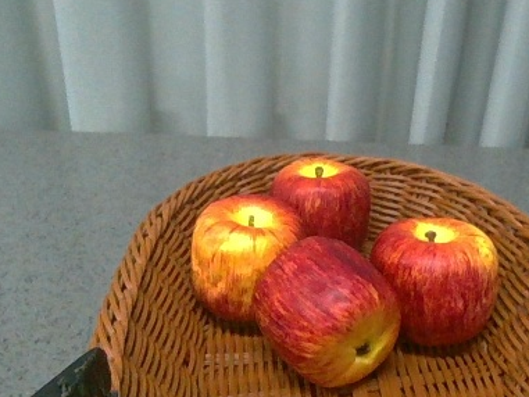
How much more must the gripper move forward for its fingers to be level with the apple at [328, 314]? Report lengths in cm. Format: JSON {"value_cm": 12.5}
